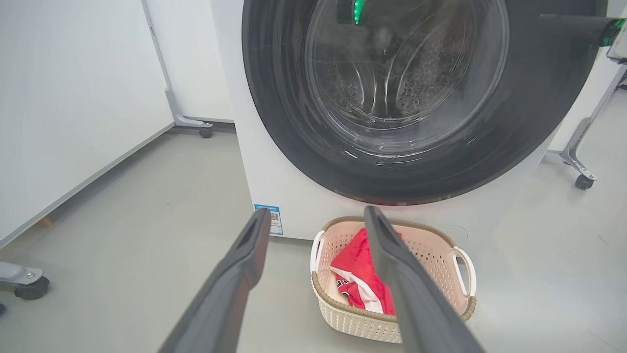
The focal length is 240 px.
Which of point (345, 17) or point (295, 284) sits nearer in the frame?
point (345, 17)

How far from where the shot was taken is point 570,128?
0.926 metres

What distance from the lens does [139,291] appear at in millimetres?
461

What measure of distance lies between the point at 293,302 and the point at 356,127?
38.4 cm

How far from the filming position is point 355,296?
1.519 ft

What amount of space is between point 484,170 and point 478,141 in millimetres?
51

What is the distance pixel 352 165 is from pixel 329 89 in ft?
0.490

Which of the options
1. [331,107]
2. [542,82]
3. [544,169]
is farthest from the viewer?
[544,169]

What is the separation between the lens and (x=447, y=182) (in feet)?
1.403

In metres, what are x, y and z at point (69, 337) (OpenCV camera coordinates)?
(-0.425, 0.258, 0.380)

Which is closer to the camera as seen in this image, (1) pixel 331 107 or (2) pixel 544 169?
(1) pixel 331 107

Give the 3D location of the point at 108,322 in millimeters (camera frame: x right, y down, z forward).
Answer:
(-376, 245, 410)

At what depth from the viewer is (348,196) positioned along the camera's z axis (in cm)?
52.3

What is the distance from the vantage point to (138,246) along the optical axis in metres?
0.530

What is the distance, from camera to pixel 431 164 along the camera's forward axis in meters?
0.431

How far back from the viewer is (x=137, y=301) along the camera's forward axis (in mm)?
448

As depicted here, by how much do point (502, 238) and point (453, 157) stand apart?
55.1cm

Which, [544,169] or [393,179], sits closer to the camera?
[393,179]

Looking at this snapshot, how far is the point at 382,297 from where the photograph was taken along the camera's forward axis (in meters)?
0.449

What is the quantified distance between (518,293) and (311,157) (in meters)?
0.662

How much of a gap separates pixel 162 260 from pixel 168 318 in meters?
0.134

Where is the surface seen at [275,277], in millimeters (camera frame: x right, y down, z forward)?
(-89, 204, 540)

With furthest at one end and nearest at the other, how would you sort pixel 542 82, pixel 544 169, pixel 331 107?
1. pixel 544 169
2. pixel 331 107
3. pixel 542 82
